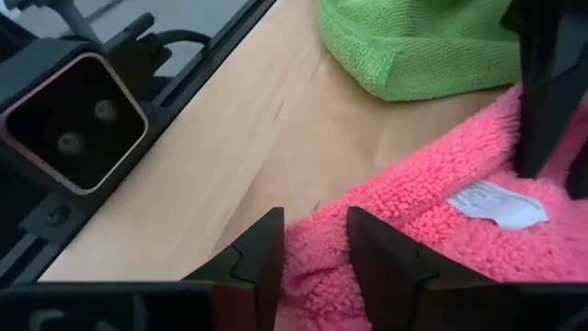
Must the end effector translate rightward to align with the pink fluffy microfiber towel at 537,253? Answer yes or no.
yes

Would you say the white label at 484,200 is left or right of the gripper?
right

